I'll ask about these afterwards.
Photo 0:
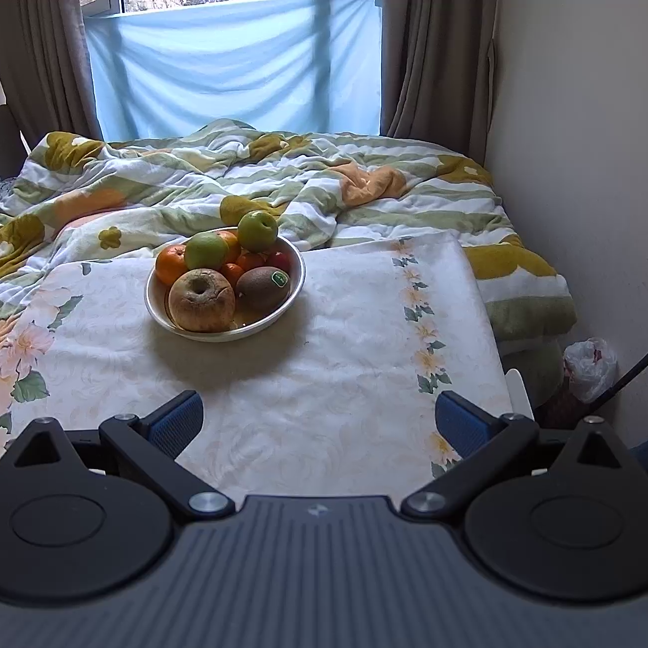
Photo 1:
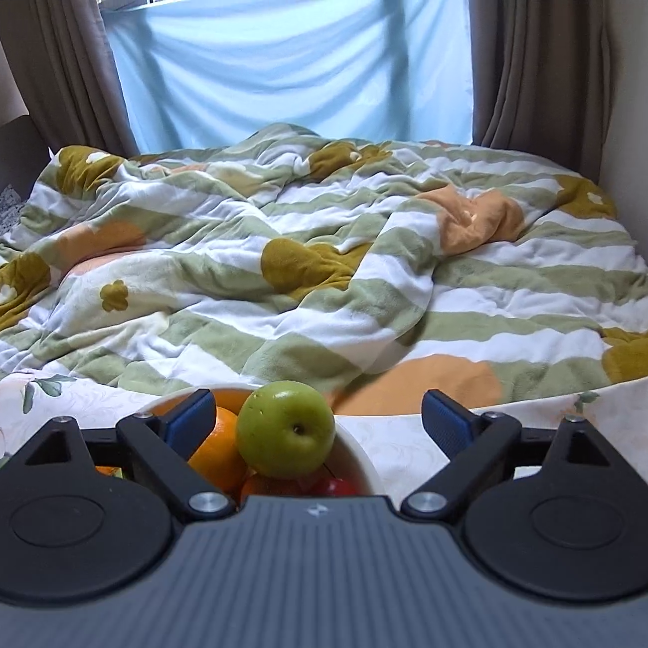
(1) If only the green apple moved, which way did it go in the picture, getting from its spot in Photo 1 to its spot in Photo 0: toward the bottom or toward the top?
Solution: toward the top
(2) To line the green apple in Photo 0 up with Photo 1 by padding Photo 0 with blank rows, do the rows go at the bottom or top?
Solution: top
